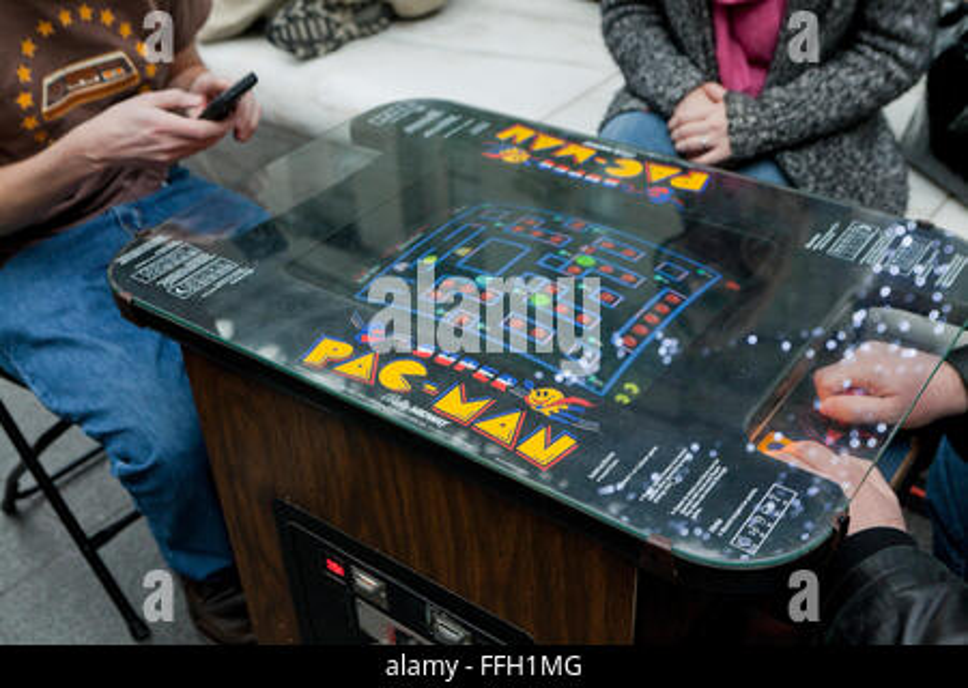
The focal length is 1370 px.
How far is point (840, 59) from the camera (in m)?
1.92
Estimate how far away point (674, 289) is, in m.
1.47
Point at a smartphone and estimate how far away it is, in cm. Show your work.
Pixel: (229, 99)
Edges: (201, 119), (254, 76)
Span in pixels = √((254 − 201)² + (119 − 76)²) = 68 px
True span ≈ 8.4 cm
Distance = focal length × true span / span in pixels = 1370 × 8.4 / 68 = 169.2 cm
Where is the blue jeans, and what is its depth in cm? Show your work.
Pixel: (663, 145)
Edges: (607, 123), (790, 183)
Span in pixels = √((790 − 607)² + (183 − 123)²) = 193 px
True span ≈ 28.8 cm
Distance = focal length × true span / span in pixels = 1370 × 28.8 / 193 = 204.4 cm
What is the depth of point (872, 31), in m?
1.89
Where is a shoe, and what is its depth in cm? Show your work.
Pixel: (220, 609)
Edges: (183, 577), (244, 643)
Span in pixels = √((244 − 183)² + (643 − 577)²) = 90 px
True span ≈ 12.8 cm
Distance = focal length × true span / span in pixels = 1370 × 12.8 / 90 = 194.8 cm
